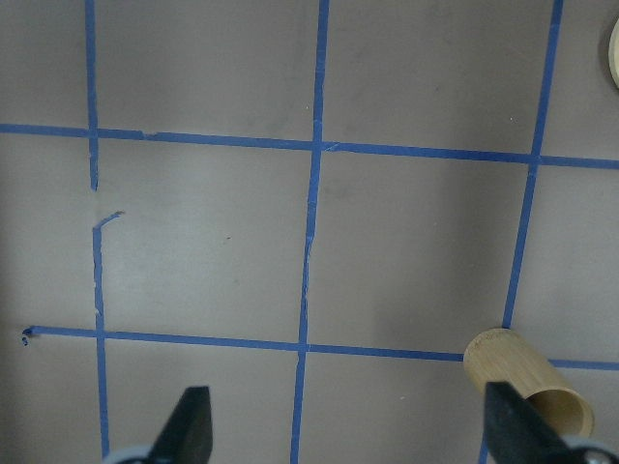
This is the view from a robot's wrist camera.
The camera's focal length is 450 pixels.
**is the cylinder at pixel [497, 357] more right than the gripper fingers**
yes

**How far does the cylinder at pixel [497, 357] lie from the point of view of this shot in mm?**
478 millimeters

